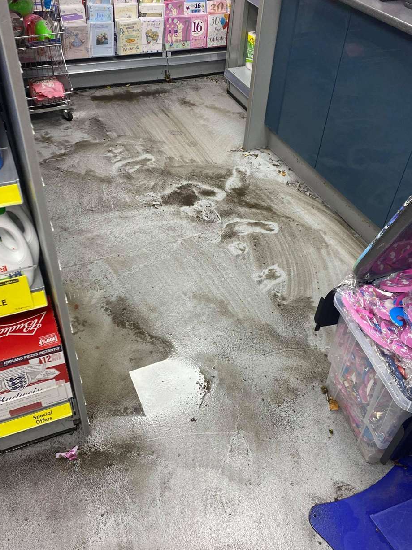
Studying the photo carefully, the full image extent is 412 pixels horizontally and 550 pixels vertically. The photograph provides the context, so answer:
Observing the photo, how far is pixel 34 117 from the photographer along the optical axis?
13.1ft

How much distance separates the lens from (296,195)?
10.9ft

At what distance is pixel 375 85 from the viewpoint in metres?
2.52

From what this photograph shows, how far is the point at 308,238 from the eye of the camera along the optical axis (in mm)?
2964

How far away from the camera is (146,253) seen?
2805 mm

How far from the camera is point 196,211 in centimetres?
313

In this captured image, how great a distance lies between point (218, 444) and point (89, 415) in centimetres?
54

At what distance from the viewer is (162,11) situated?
13.9 feet

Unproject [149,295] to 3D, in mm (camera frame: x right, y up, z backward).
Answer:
(-291, -106, -2542)

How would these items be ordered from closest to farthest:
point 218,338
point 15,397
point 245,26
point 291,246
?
point 15,397, point 218,338, point 291,246, point 245,26

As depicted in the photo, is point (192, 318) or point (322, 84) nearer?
point (192, 318)

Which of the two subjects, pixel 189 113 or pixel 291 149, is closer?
pixel 291 149

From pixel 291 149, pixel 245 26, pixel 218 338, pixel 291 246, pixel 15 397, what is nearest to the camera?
pixel 15 397

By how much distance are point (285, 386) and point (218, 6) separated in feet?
12.2

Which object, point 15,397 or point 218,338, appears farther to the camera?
point 218,338

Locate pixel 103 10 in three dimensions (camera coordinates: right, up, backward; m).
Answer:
(-0.85, 2.19, -4.03)

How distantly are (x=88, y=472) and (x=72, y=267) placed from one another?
1.20 m

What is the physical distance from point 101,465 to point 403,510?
42.8 inches

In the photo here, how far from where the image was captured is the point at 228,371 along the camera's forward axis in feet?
7.22

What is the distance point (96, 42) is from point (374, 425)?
12.5 ft

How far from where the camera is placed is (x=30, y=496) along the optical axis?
1.74 m

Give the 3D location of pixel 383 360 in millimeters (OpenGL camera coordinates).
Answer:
(602, -291, -1666)

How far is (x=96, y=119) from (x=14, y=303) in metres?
2.93
